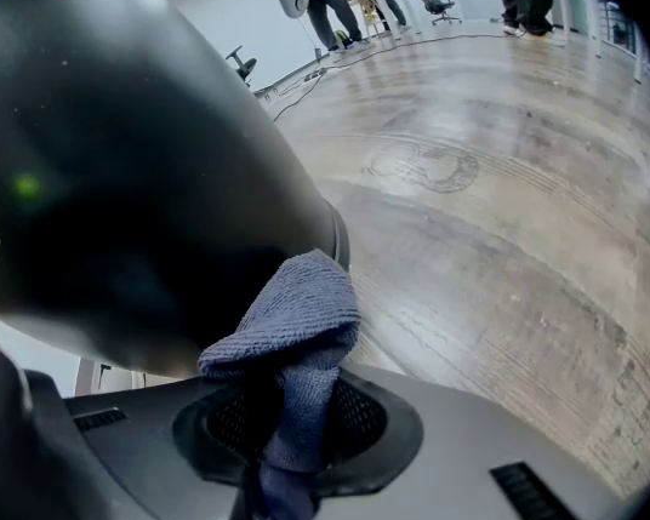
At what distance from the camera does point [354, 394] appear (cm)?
6.4

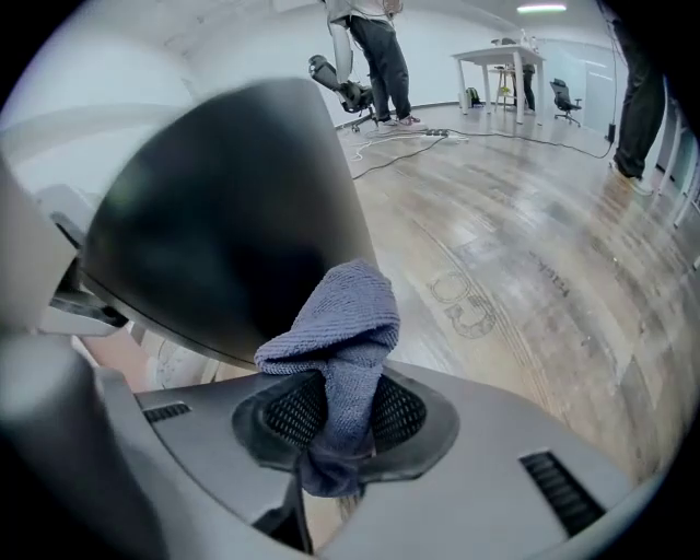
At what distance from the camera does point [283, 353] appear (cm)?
7.7

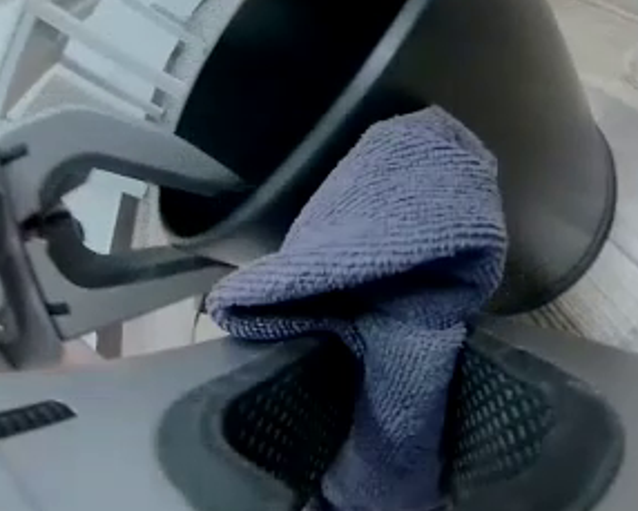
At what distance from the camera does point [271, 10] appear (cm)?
19.7

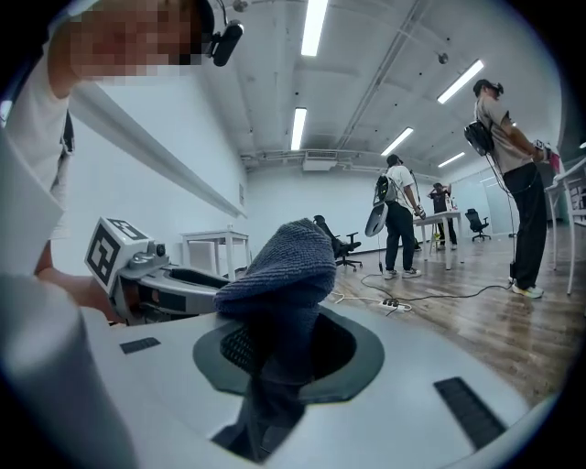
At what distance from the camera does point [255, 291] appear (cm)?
6.5

